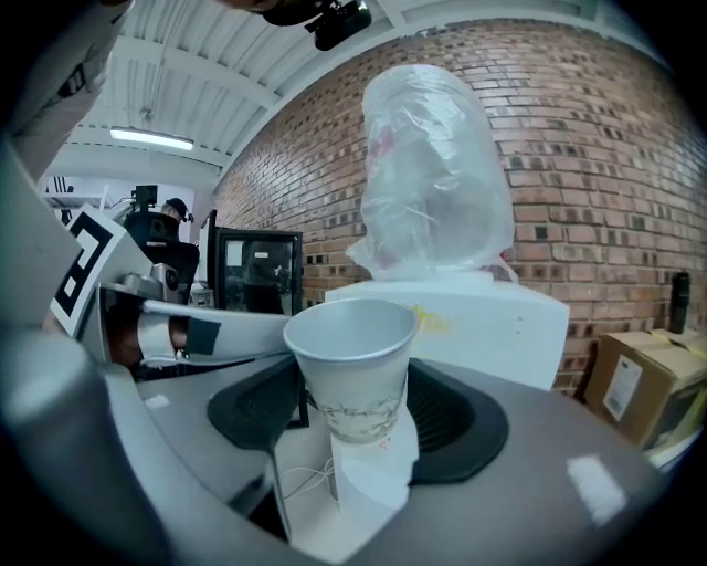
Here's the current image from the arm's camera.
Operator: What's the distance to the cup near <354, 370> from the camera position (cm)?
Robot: Around 6.1 cm.
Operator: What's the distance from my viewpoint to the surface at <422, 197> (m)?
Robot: Around 0.191 m.
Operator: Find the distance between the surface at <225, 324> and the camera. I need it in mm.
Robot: Around 73 mm.
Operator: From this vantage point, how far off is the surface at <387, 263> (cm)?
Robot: Around 25.1 cm.
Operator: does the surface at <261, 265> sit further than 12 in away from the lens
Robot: Yes.
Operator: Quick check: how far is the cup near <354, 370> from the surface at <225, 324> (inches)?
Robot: Around 2.7 in.
